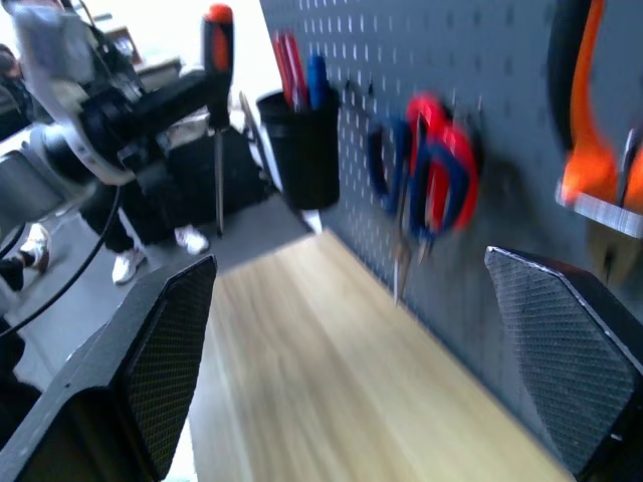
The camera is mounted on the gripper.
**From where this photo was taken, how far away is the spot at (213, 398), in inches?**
Maybe 17.7 in.

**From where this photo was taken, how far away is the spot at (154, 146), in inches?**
Maybe 11.5 in.

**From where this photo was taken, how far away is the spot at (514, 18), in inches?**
Maybe 8.2 in.

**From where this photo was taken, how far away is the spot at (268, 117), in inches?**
Maybe 14.8 in.

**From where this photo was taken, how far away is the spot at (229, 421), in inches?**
Maybe 16.5 in.

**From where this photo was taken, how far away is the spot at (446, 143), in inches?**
Maybe 9.2 in.

